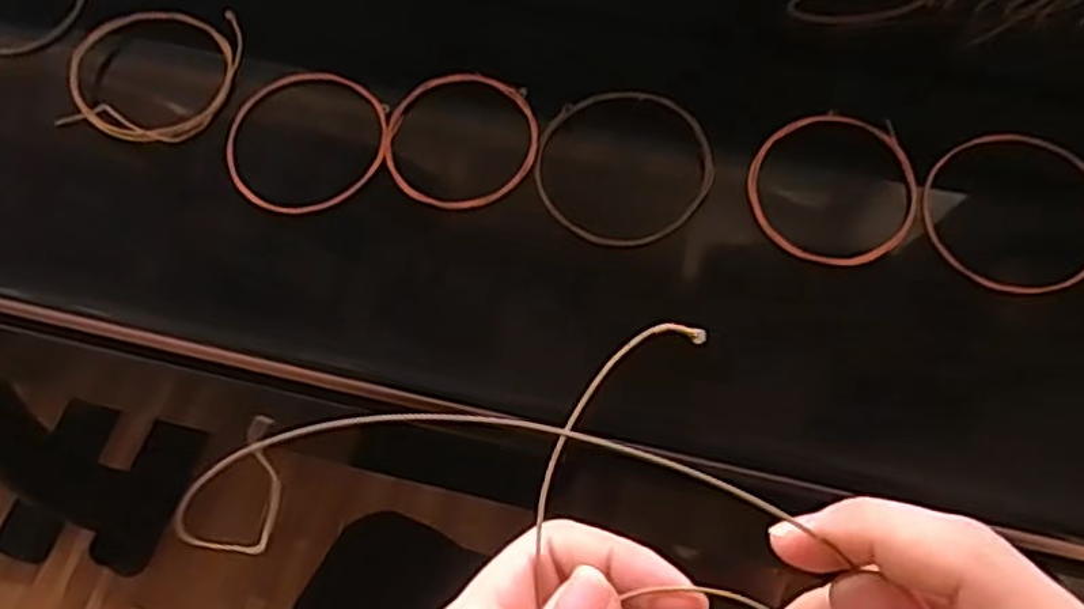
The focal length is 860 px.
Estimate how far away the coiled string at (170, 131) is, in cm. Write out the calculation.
Edges: (67, 74), (236, 74)
Actual size ≈ 8.1 cm
Apparent size = 236 - 67 = 169 px
Distance = focal length * actual size / apparent size = 860 * 8.1 / 169 = 41.2 cm
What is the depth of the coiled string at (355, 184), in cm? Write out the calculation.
Edges: (225, 140), (388, 140)
Actual size ≈ 7.5 cm
Apparent size = 388 - 225 = 163 px
Distance = focal length * actual size / apparent size = 860 * 7.5 / 163 = 39.6 cm
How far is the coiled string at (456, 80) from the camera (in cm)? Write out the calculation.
Edges: (386, 141), (538, 141)
Actual size ≈ 6.9 cm
Apparent size = 538 - 386 = 152 px
Distance = focal length * actual size / apparent size = 860 * 6.9 / 152 = 39.0 cm
